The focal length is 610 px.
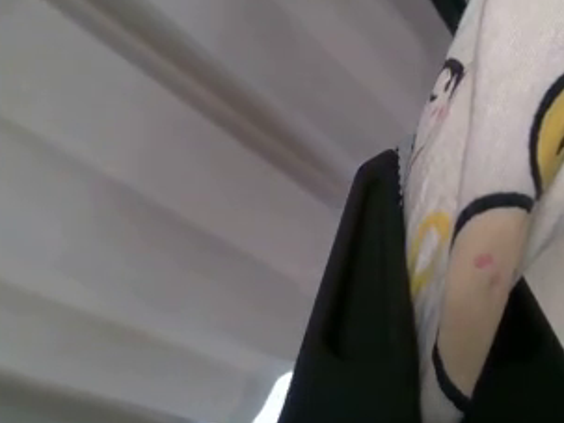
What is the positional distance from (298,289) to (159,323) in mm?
306

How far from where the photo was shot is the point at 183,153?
1.04 metres

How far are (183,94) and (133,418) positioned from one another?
0.64 meters

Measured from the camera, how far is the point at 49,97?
0.89 metres

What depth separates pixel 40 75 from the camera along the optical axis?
87.5 centimetres

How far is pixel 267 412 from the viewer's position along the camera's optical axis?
1.37 m

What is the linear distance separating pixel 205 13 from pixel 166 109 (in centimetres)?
16.4

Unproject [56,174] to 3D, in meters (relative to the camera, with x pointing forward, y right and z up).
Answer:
(0.938, -0.332, 0.056)

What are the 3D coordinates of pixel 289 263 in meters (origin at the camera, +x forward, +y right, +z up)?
(1.277, 0.015, -0.108)

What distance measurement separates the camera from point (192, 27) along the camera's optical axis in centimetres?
97.0

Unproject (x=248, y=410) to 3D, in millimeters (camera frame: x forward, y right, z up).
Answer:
(1358, -73, -434)

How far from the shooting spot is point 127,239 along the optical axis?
1.04m

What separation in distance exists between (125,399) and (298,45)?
72.8 centimetres

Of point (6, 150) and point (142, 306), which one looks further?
point (142, 306)

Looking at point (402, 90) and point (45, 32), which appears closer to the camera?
point (45, 32)

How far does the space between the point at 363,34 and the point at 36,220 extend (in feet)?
2.22

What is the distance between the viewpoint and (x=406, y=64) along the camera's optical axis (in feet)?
4.22

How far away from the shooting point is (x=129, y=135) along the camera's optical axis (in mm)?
977

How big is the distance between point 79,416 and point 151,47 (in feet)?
2.20

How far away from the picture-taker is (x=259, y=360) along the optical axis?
132.5cm

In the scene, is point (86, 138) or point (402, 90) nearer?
point (86, 138)
